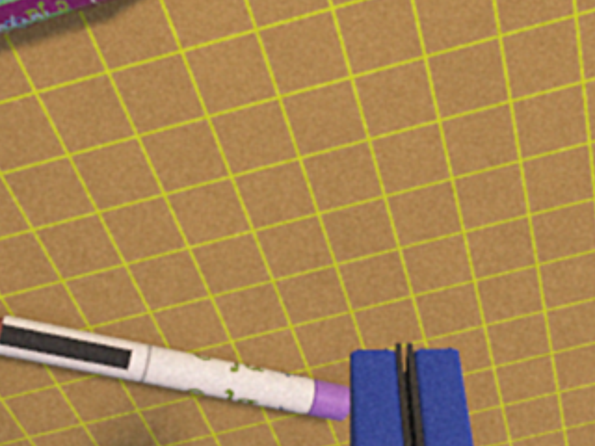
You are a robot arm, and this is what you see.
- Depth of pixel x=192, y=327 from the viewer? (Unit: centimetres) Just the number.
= 27
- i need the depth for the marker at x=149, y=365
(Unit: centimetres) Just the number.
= 27
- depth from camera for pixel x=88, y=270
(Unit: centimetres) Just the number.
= 26
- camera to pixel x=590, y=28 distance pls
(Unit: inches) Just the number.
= 9
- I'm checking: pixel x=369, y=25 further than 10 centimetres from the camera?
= Yes.
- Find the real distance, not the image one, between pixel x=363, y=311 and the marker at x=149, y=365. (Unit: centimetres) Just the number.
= 6
